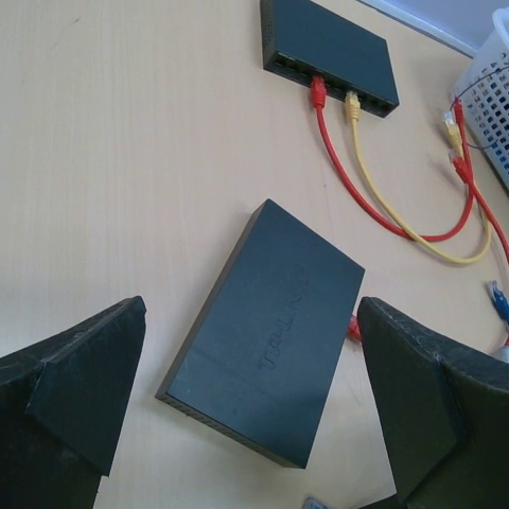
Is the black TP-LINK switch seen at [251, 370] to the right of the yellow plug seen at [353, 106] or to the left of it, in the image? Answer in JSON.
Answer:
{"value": "left"}
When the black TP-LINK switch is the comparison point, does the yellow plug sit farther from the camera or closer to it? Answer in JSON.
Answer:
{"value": "farther"}
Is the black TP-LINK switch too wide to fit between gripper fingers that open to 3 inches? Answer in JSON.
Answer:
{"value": true}
